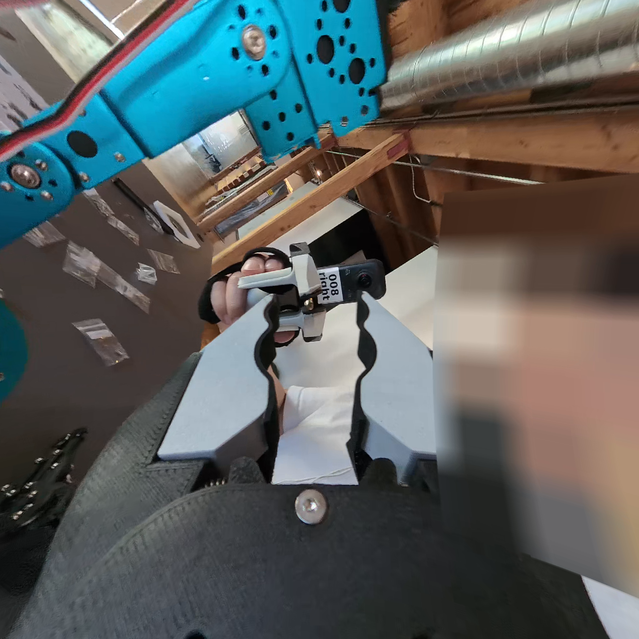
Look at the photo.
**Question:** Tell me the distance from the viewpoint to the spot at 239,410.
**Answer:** 7 cm.

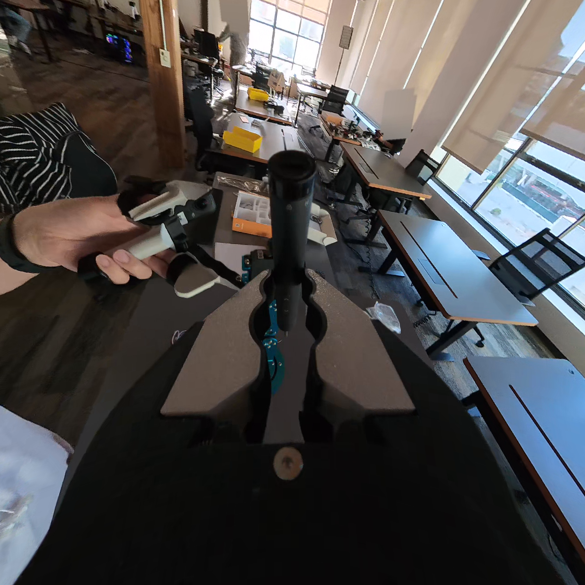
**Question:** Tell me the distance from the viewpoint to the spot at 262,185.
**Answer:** 190 cm.

